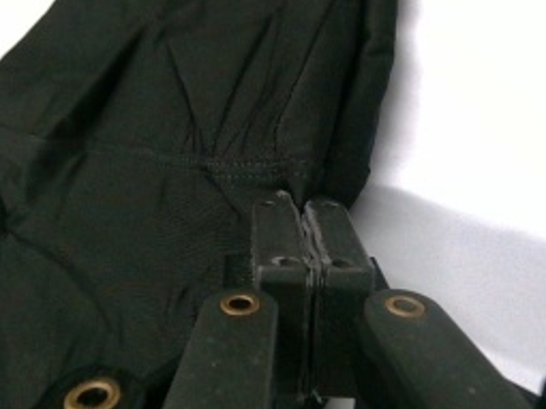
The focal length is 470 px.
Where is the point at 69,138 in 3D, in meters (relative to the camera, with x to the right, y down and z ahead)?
(-0.079, -0.026, 0.176)

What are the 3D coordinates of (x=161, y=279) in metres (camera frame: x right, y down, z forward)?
(-0.036, 0.024, 0.150)

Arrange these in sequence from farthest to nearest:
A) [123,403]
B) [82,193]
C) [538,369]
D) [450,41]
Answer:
1. [82,193]
2. [450,41]
3. [538,369]
4. [123,403]

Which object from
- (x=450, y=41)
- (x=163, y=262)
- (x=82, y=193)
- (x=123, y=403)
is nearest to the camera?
(x=123, y=403)

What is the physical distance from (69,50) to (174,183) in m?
0.094

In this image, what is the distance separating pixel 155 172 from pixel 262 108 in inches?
1.86

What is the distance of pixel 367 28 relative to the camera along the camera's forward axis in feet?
0.386

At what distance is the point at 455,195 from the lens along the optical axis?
111mm

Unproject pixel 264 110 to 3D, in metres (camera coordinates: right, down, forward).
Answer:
(-0.003, -0.027, 0.135)

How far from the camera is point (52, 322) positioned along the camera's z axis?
0.163m

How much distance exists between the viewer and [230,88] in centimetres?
14.4

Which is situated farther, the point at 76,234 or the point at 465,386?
the point at 76,234

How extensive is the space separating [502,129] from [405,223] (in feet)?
0.102

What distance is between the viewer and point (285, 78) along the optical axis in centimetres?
13.1

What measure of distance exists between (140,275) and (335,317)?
95 mm

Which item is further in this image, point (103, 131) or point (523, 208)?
point (103, 131)

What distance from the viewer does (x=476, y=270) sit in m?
0.104

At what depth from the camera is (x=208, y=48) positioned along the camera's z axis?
0.519 ft

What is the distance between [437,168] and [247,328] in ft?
0.238

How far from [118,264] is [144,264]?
11 millimetres

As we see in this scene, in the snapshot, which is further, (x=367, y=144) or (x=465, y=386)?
(x=367, y=144)

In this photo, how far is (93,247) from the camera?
16.6cm

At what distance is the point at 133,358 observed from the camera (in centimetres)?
14.0
